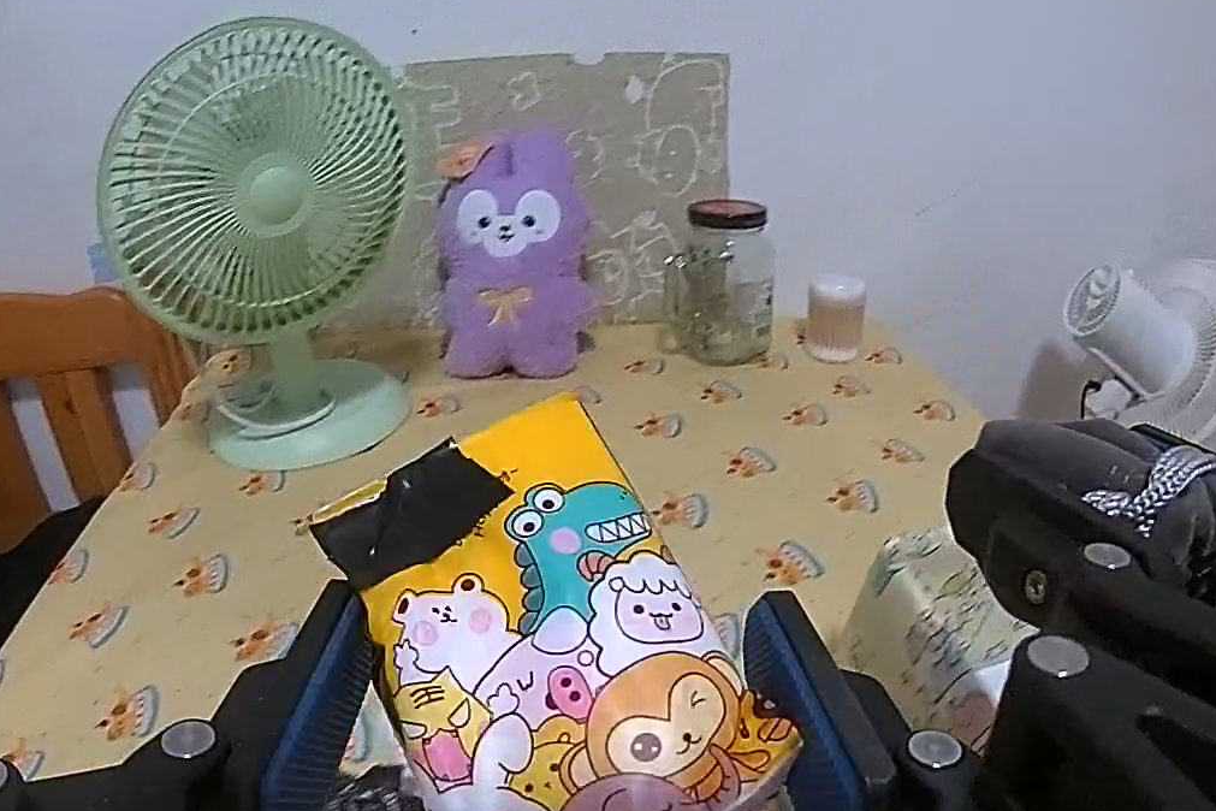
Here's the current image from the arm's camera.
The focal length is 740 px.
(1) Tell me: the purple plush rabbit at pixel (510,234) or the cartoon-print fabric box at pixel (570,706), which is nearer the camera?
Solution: the cartoon-print fabric box
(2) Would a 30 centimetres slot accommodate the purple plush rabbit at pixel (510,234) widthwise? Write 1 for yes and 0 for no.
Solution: 1
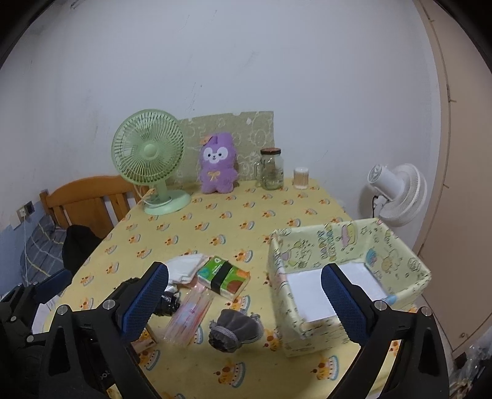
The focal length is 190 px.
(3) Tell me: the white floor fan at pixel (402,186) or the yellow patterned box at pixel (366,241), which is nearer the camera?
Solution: the yellow patterned box
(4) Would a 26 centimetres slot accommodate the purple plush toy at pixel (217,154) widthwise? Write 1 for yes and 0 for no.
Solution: 1
